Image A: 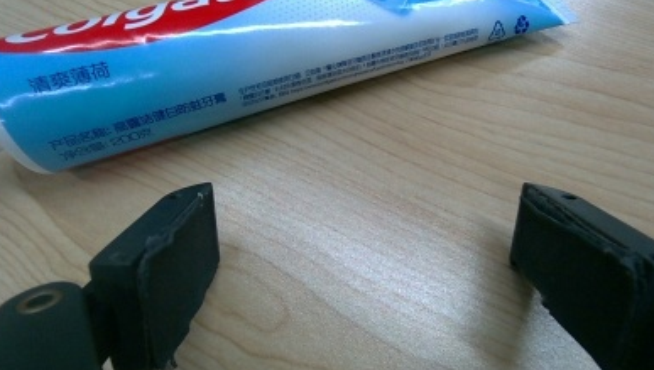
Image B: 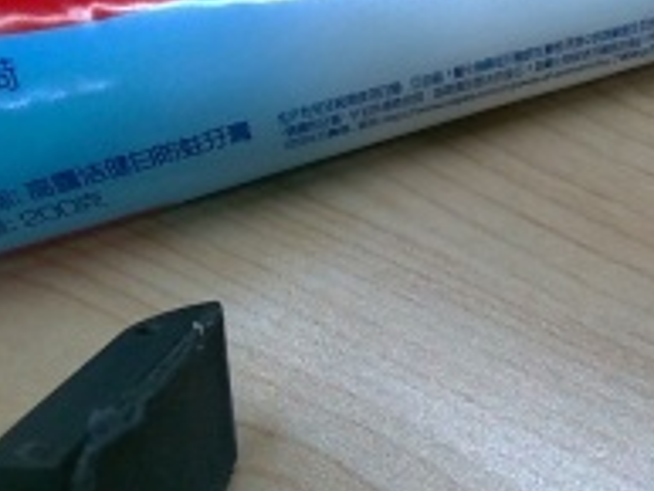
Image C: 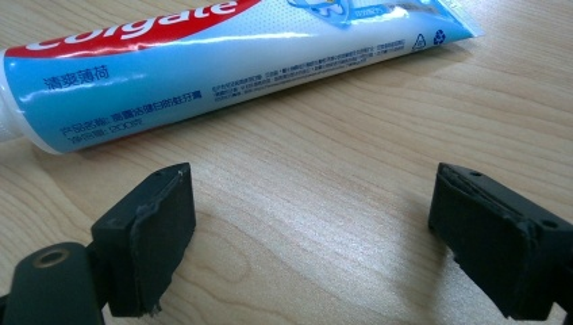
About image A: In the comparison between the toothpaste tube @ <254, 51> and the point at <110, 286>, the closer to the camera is the point at <110, 286>.
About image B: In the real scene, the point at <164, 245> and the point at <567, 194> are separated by 3 inches, point to point.
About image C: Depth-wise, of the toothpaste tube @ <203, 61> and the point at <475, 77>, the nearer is the toothpaste tube @ <203, 61>.
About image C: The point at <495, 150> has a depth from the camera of 5 inches.
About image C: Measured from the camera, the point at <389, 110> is 5 inches away.
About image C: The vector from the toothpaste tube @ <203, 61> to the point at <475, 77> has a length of 5 inches.
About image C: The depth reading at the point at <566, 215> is 4 inches.
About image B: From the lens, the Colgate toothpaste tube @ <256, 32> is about 4 inches away.
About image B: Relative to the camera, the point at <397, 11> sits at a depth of 4 inches.
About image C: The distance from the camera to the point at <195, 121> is 5 inches.
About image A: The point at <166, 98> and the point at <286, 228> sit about 2 inches from each other.
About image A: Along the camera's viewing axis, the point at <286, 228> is 4 inches out.
